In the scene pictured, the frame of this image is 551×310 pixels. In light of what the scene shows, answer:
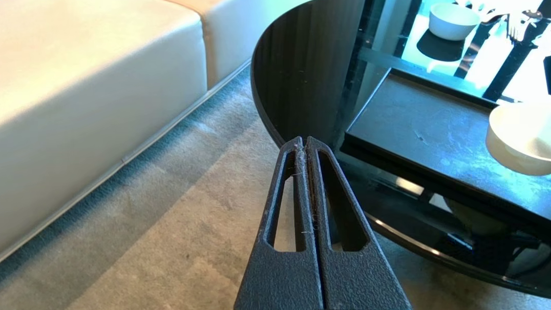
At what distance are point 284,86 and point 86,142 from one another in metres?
0.47

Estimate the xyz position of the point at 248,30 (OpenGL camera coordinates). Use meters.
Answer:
(-0.097, 0.438, -1.209)

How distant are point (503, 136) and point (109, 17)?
0.90m

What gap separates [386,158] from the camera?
0.52 metres

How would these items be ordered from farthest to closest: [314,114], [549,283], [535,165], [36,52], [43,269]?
[43,269], [36,52], [314,114], [535,165], [549,283]

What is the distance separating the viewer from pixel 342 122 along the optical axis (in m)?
0.58

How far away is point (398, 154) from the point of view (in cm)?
50.8

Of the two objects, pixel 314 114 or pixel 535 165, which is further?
pixel 314 114

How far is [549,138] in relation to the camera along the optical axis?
1.644 ft

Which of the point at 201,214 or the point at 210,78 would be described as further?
the point at 210,78

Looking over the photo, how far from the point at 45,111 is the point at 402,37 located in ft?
2.62

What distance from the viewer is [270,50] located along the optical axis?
74.1 centimetres

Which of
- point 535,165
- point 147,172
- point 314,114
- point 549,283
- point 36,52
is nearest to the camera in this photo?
point 549,283

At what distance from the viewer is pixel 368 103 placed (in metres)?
0.62

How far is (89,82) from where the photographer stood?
699 mm

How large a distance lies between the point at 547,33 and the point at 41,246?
1.44 meters

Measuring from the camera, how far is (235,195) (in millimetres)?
1016

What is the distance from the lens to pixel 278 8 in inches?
52.88

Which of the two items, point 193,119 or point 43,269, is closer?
point 43,269

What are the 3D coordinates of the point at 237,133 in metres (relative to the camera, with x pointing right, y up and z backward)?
(-0.138, 0.074, -1.215)

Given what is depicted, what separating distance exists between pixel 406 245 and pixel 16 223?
750 millimetres

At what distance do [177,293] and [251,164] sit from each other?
18.25 inches

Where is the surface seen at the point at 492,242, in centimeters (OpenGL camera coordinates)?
(27.9, -11.2, -42.6)
